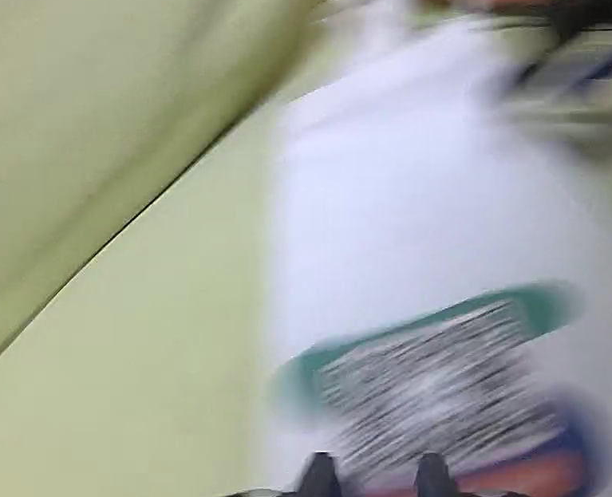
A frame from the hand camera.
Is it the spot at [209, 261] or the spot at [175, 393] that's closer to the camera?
spot at [175, 393]
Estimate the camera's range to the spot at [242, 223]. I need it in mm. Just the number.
370
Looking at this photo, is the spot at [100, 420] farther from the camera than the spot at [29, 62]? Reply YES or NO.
NO
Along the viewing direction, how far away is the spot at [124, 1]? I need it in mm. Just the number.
410
